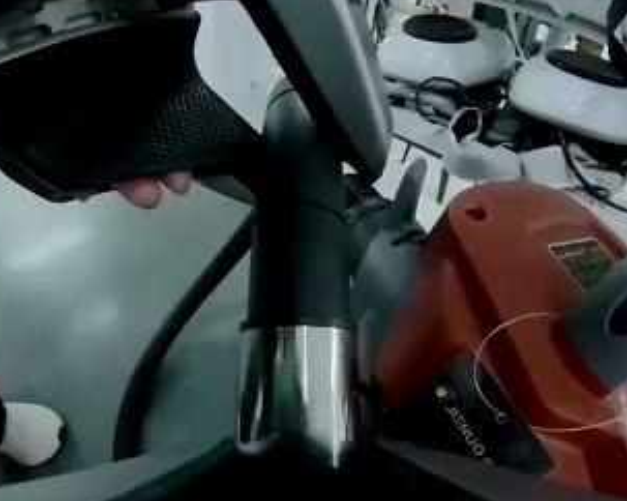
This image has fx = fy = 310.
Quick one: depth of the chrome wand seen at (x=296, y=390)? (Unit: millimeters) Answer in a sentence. In camera coordinates, the chrome wand seen at (x=296, y=390) has a depth of 92 millimeters.
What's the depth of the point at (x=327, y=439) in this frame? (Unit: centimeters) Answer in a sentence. Along the camera's viewing axis, the point at (x=327, y=439) is 8.8 centimeters out.
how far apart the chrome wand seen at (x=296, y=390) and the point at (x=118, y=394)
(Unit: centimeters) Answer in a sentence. In the real scene, the chrome wand seen at (x=296, y=390) and the point at (x=118, y=394) are separated by 52.5 centimeters, point to point.
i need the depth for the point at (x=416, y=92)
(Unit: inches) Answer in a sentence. Along the camera's viewing axis, the point at (x=416, y=92) is 25.5 inches out.
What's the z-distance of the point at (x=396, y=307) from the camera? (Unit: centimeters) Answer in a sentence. In this image, the depth of the point at (x=396, y=307) is roughly 17.0 centimeters.
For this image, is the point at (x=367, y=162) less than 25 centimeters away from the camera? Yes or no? yes
